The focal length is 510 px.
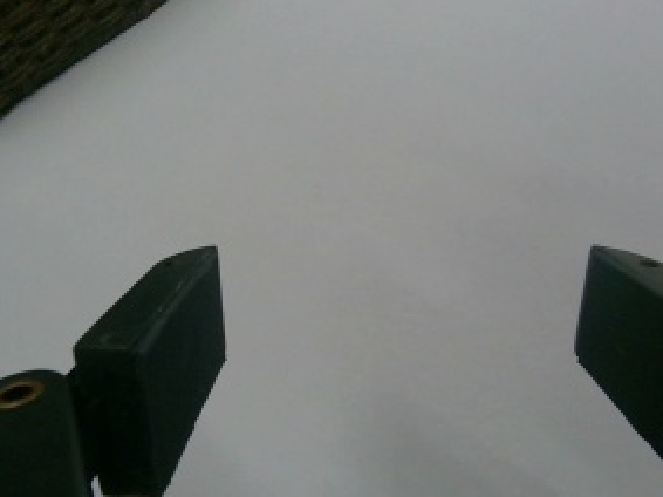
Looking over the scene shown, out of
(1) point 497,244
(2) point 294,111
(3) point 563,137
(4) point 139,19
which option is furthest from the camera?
(4) point 139,19

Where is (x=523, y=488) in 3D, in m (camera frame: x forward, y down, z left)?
(0.154, 0.075, -0.060)

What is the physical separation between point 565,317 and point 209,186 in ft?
0.59

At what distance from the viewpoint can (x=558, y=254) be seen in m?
0.20

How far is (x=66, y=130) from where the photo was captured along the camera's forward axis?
0.33 m

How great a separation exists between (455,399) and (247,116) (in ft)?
0.64

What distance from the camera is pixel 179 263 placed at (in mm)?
92

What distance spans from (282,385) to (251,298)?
0.04m

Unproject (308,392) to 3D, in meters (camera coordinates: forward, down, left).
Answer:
(0.190, 0.054, 0.009)

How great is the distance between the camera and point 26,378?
0.07 metres

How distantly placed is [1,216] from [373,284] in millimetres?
227

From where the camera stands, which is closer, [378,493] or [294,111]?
[378,493]

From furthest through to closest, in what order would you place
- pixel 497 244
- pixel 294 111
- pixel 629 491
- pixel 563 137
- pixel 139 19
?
pixel 139 19 > pixel 294 111 > pixel 563 137 > pixel 497 244 > pixel 629 491

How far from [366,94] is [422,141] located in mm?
50

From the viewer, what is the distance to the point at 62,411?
6.2cm

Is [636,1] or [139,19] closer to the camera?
[636,1]

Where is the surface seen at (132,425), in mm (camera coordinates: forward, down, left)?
(68, 24, 26)

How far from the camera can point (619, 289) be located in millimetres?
85

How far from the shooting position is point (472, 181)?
0.23 metres

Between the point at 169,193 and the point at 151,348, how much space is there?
0.22 m

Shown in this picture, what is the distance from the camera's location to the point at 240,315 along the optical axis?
0.22 m

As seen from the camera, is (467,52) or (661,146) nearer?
(661,146)

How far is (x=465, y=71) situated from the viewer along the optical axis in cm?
26.5
